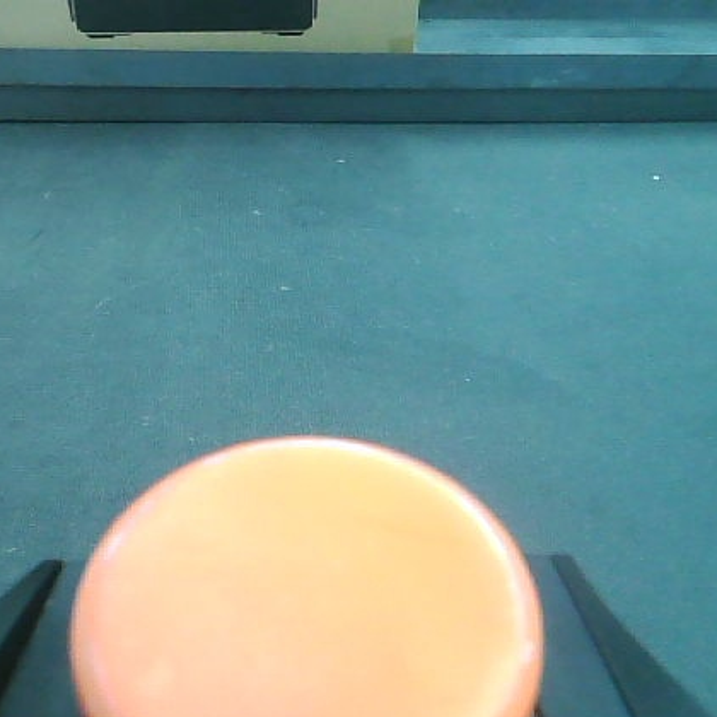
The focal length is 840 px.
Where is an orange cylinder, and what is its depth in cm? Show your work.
Location: (306, 632)
Endpoints: (72, 629), (542, 629)
Size in pixels = 542 - 72 = 470 px
Actual size ≈ 4.7 cm
Distance from the camera = focal length × actual size / size in pixels = 840 × 4.7 / 470 = 8.4 cm
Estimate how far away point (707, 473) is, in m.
0.55
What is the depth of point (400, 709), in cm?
7.7
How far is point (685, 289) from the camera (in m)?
0.70
